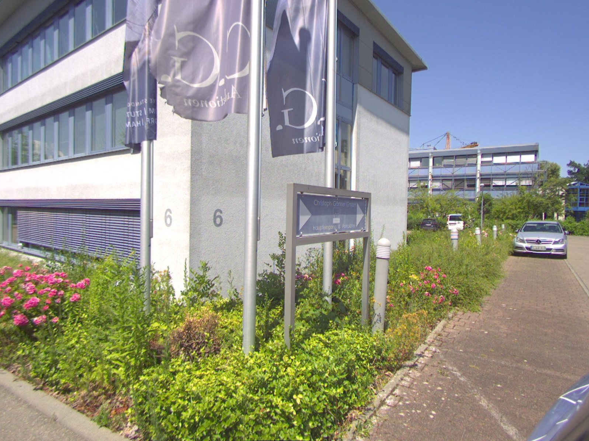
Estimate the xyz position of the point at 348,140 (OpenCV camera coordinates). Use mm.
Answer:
(2019, -2913, 13924)

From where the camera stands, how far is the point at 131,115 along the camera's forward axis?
12.9 ft

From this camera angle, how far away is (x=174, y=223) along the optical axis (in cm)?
805

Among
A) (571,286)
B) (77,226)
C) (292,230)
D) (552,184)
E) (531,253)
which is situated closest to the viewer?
(292,230)

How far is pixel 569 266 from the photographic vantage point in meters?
11.7

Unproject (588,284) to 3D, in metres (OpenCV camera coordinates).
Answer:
(6.46, 1.36, 8.37)

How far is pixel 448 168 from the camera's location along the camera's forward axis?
167 feet

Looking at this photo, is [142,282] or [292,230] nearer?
[292,230]

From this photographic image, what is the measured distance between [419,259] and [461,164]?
47.8 m

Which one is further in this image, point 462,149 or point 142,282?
point 462,149

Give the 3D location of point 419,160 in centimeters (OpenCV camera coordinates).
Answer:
(1779, -837, 5312)

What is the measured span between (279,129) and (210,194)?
13.1ft

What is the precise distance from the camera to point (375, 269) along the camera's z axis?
6.87 meters

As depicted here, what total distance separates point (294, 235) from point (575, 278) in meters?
9.41

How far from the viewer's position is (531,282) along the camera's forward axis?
334 inches

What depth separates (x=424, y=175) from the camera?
52559mm

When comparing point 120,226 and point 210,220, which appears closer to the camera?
point 210,220

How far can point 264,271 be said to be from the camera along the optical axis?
972 cm

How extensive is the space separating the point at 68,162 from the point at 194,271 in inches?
337

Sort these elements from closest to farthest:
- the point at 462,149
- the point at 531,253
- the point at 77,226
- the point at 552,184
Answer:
the point at 77,226
the point at 531,253
the point at 552,184
the point at 462,149

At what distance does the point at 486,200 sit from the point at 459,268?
32203 mm

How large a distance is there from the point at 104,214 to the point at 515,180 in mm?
49366

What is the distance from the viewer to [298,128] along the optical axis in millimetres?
4539
